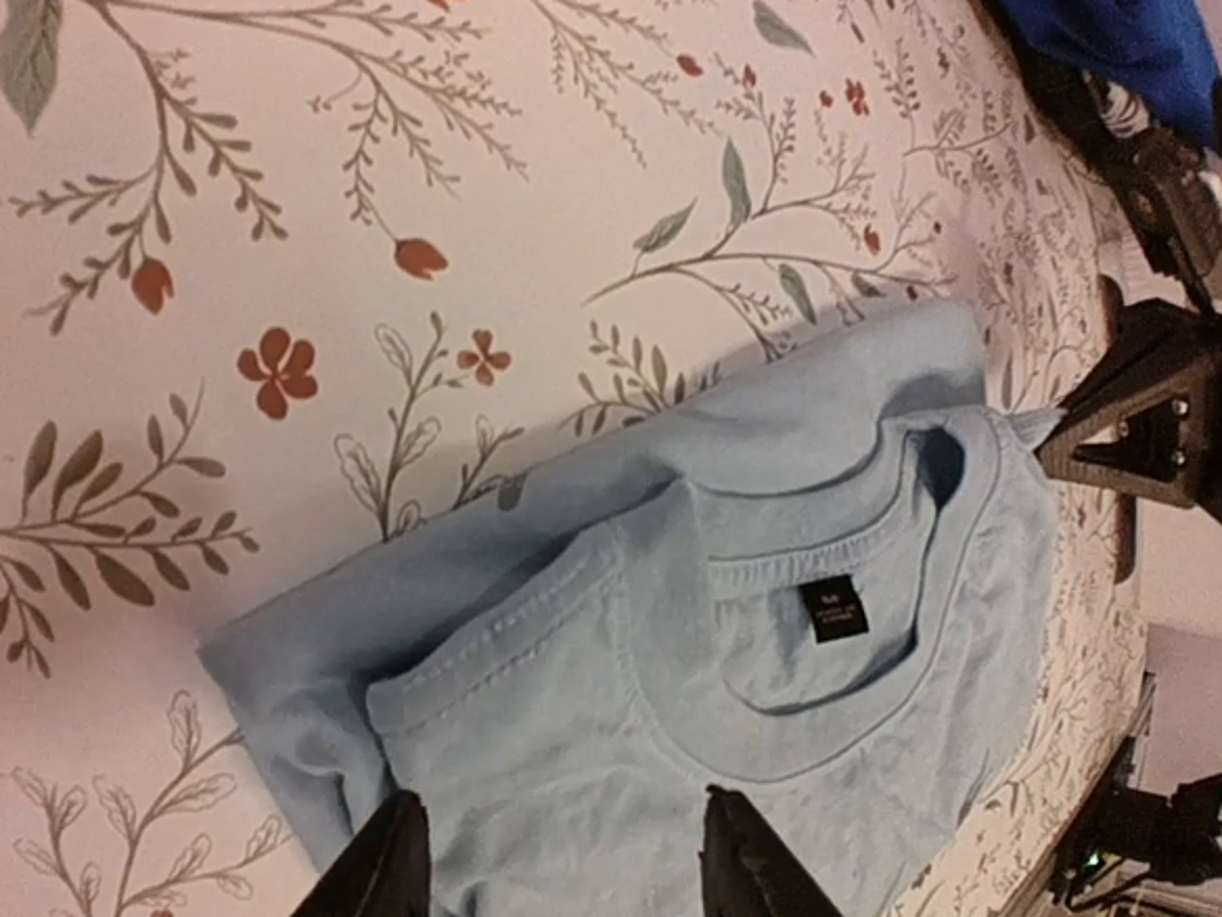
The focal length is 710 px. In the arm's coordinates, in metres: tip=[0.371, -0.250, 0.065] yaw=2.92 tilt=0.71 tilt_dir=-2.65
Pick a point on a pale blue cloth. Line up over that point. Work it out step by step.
Pale blue cloth: at (578, 650)
Where the gripper would land: (460, 741)
Error right in the image ≈ 0.025 m
Error up in the image ≈ 0.015 m
Image right, in the arm's axes = (cos(yaw), sin(yaw)) = (cos(2.92), sin(2.92)) = (-0.976, 0.220)
Image up, in the arm's axes = (-sin(yaw), cos(yaw)) = (-0.220, -0.976)
Move = error right * image right + error up * image up = 0.025 * (-0.976, 0.220) + 0.015 * (-0.220, -0.976) = (-0.028, -0.009) m
Goal = tip + move = (0.371, -0.250) + (-0.028, -0.009) = (0.343, -0.259) m
Distance to move = sqrt((-0.028)^2 + (-0.009)^2) = 0.029 m
Lined up before moving (within 0.02 m)? 0.029 >= 0.02, so no
